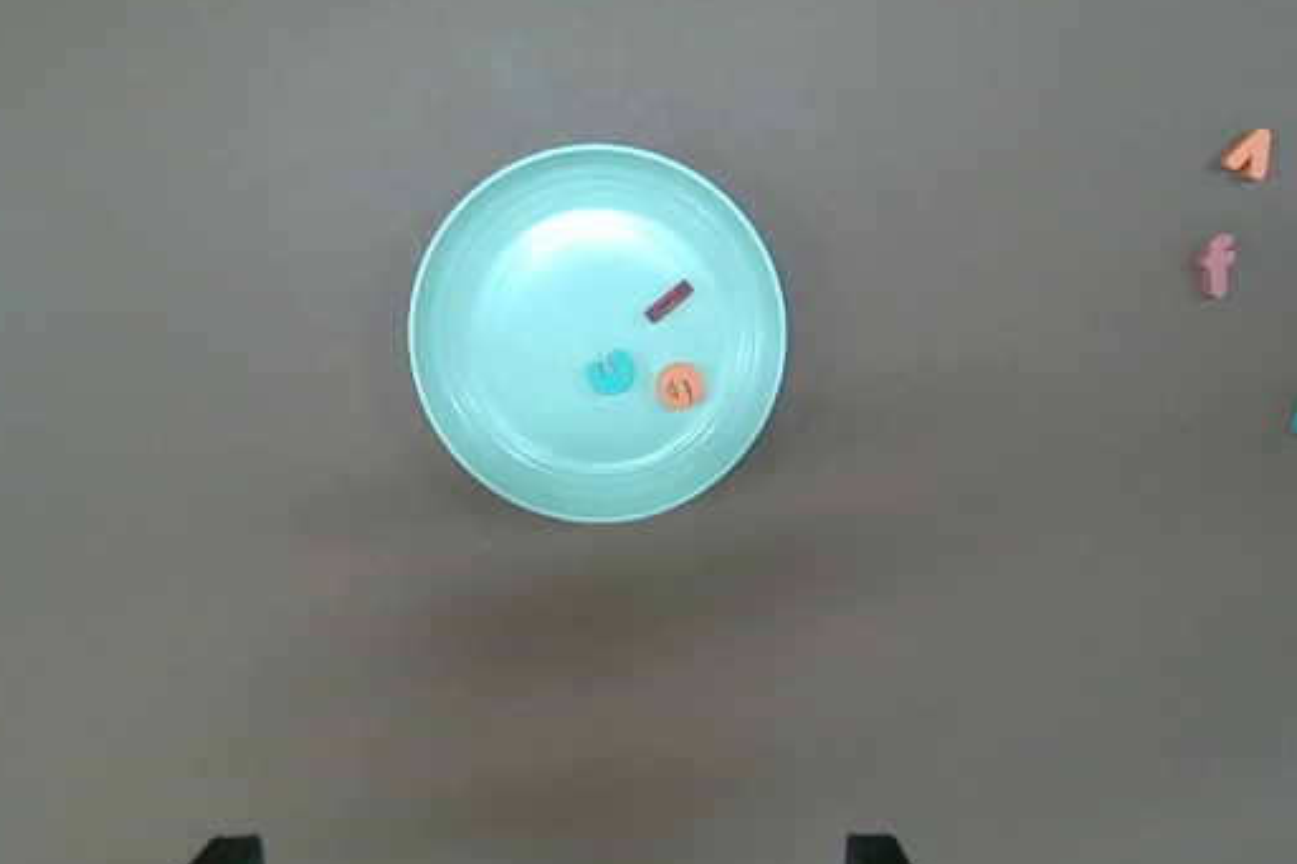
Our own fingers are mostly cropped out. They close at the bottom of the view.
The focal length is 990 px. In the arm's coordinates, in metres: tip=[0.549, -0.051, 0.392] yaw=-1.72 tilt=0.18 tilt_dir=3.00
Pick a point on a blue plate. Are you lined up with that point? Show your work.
Blue plate: pixel (588, 409)
Spot straight below the gripper: (600, 411)
Error right in the image ≈ -0.007 m
Error up in the image ≈ 0.001 m
Image right, in the arm's axes = (cos(yaw), sin(yaw)) = (cos(-1.72), sin(-1.72)) = (-0.149, -0.989)
Image up, in the arm's axes = (-sin(yaw), cos(yaw)) = (0.989, -0.149)
Move = error right * image right + error up * image up = -0.007 * (-0.149, -0.989) + 0.001 * (0.989, -0.149) = (0.002, 0.007) m
Target = tip + move = (0.549, -0.051) + (0.002, 0.007) = (0.551, -0.044) m
Length of the move = sqrt(0.002^2 + 0.007^2) = 0.007 m
Lined up (within 0.02 m)? 0.007 < 0.02, so yes
